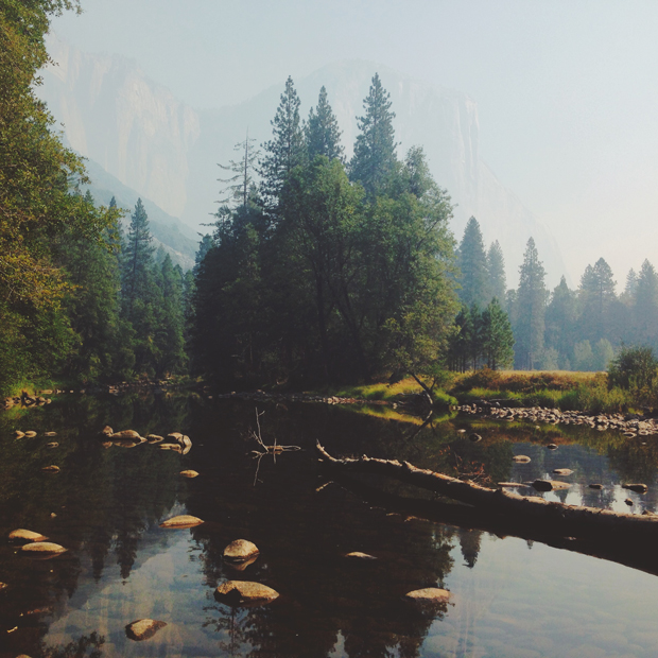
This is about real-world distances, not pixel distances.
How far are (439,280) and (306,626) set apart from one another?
116 feet

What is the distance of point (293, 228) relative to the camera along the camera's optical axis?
132 ft

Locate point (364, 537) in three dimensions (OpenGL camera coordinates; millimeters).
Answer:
(493, -2891, -6773)

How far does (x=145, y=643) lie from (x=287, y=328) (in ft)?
128

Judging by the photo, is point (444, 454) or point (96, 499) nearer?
point (96, 499)

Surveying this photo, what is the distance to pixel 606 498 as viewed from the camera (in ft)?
29.2

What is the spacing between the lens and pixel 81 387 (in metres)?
46.6

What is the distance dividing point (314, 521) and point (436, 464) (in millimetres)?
5225

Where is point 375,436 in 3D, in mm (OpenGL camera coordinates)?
(1563, -3648, -16547)

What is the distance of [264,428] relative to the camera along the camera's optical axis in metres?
18.7

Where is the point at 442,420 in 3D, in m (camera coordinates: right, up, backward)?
(5.30, -4.30, -22.89)

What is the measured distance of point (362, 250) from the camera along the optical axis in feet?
129

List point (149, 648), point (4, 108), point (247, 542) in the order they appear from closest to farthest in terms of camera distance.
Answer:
point (149, 648) → point (247, 542) → point (4, 108)

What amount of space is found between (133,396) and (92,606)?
36.3m

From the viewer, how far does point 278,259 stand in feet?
140

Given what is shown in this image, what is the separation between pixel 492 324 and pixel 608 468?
3406 cm

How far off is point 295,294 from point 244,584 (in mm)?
36781

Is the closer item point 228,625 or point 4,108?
point 228,625

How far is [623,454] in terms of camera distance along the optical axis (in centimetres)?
1350

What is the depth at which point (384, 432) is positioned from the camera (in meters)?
17.8

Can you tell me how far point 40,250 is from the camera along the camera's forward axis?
18.6 metres

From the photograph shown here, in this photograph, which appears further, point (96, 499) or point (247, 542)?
point (96, 499)

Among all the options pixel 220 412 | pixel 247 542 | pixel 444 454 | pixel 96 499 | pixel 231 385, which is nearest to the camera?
pixel 247 542
